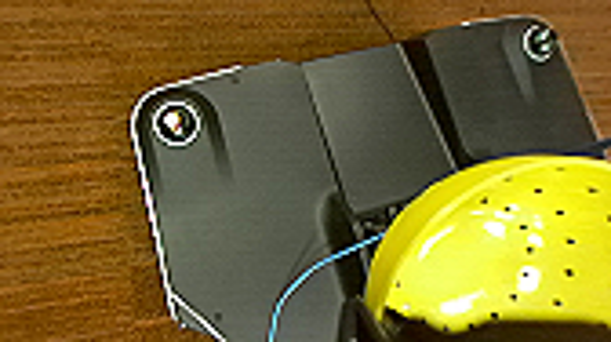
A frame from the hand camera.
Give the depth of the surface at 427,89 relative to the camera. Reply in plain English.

The distance from the camera to the surface at 427,89 is 504 mm.

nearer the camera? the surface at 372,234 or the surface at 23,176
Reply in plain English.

Comparing the surface at 372,234 with the surface at 23,176, the nearer to the camera is the surface at 372,234.

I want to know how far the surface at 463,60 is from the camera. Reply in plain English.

From where the picture was taken, the surface at 463,60 is about 495 mm away.

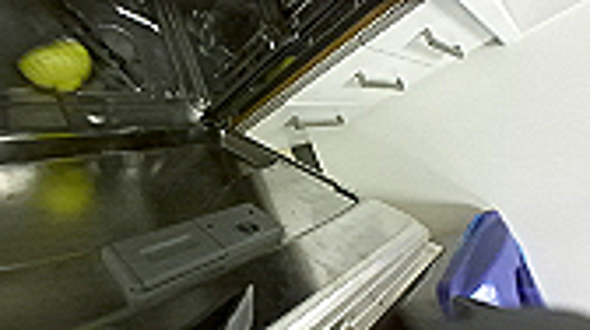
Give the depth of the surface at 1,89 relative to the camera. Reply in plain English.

The distance from the camera to the surface at 1,89 is 623 mm.

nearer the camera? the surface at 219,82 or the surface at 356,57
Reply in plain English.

Comparing the surface at 219,82 with the surface at 356,57, the nearer to the camera is the surface at 356,57.

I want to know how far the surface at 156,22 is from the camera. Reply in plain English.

From where the picture was taken, the surface at 156,22 is about 909 mm away.

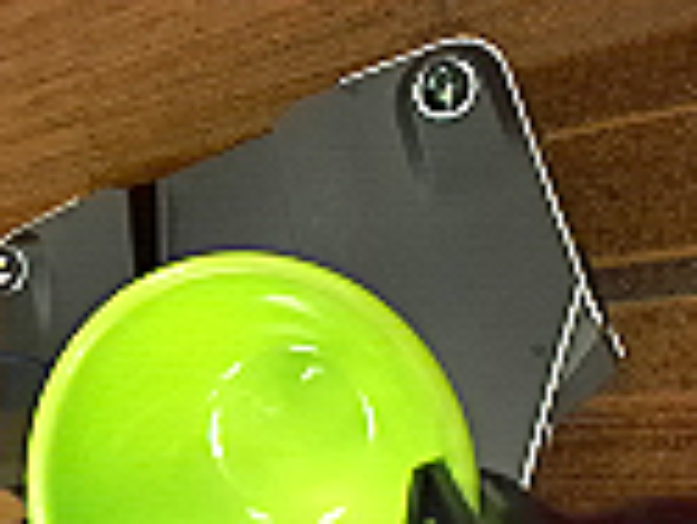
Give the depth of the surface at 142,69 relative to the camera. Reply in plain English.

The distance from the camera to the surface at 142,69 is 915 mm.

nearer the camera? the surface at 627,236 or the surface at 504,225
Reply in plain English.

Comparing the surface at 627,236 with the surface at 504,225, the nearer to the camera is the surface at 504,225.

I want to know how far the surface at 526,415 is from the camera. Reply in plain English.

From where the picture was taken, the surface at 526,415 is about 355 mm away.

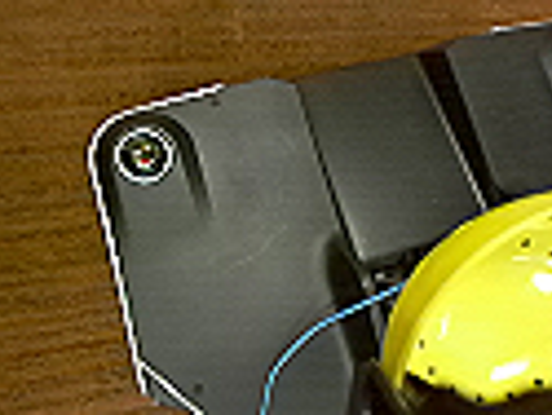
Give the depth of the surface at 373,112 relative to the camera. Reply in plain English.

The distance from the camera to the surface at 373,112 is 498 mm.

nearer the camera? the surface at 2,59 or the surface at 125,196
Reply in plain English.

Comparing the surface at 2,59 with the surface at 125,196, the nearer to the camera is the surface at 125,196.

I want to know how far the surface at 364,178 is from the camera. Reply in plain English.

From where the picture was taken, the surface at 364,178 is about 476 mm away.

